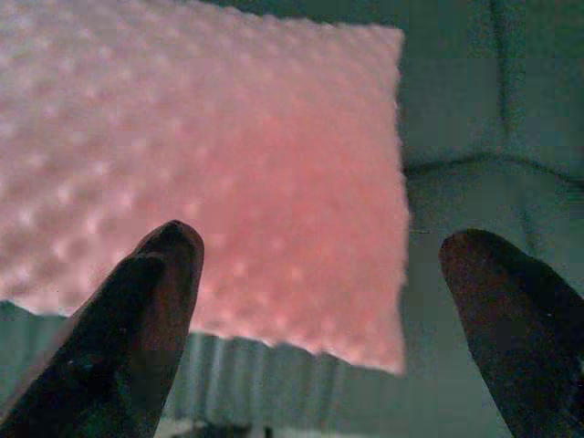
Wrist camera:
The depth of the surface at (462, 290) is 9.2 cm.
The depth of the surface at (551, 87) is 36.1 cm.
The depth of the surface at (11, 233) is 14.0 cm.
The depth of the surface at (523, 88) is 35.7 cm.
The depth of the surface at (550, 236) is 31.0 cm.
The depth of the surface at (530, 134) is 34.6 cm.
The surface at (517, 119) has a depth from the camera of 34.8 cm.
